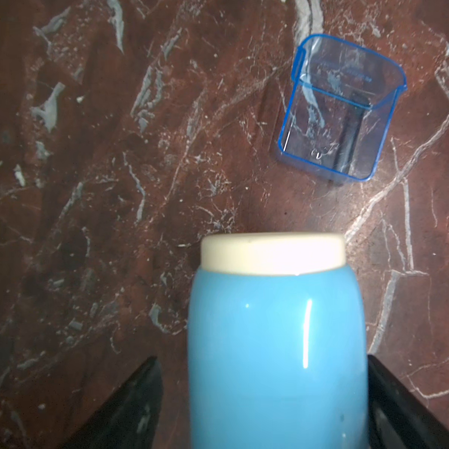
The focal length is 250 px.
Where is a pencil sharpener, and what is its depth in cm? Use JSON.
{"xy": [276, 330], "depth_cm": 6.3}
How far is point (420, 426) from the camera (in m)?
0.062
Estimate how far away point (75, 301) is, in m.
0.139
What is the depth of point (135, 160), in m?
0.143
